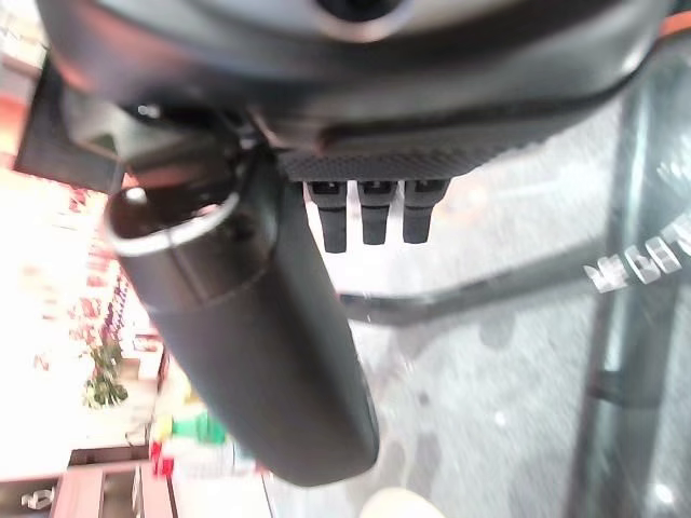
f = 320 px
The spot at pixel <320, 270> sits 75 mm from the camera.
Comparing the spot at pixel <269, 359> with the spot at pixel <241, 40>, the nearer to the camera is the spot at pixel <241, 40>.
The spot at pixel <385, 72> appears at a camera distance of 47 mm.
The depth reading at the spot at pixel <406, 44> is 45 mm.
